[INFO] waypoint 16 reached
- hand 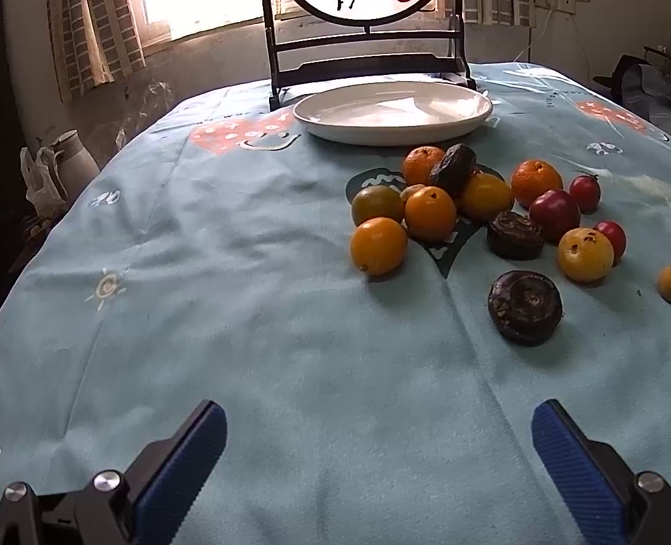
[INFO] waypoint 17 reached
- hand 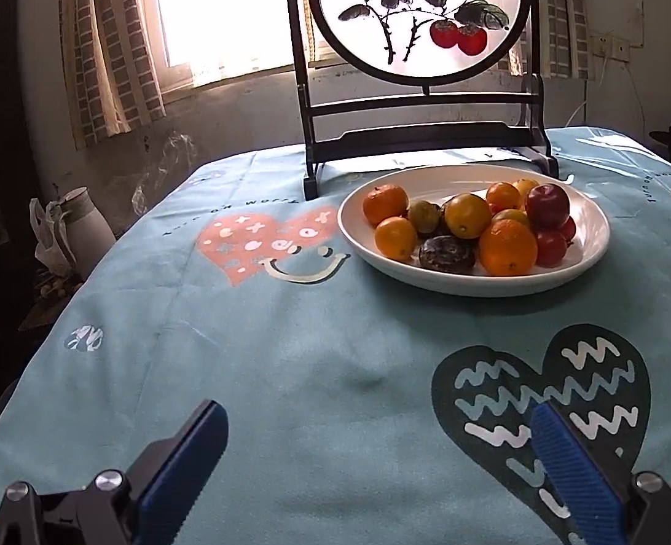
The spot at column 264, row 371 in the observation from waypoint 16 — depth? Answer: 19.4 centimetres
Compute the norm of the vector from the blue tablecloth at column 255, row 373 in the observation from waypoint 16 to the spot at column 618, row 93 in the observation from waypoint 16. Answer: 142.8 centimetres
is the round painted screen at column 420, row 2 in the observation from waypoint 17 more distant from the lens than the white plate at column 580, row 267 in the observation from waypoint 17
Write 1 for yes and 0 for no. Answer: 1
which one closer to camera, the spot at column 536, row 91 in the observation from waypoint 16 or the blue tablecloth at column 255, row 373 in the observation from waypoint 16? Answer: the blue tablecloth at column 255, row 373 in the observation from waypoint 16
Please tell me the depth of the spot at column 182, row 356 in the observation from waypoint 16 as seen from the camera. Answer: 20.7 centimetres
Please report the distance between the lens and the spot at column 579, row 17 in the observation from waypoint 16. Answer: 98.0 centimetres
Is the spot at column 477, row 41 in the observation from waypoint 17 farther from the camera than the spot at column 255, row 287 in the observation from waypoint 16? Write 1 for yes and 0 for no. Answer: 1
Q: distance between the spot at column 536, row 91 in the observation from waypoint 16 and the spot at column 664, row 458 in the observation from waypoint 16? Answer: 64.1 centimetres
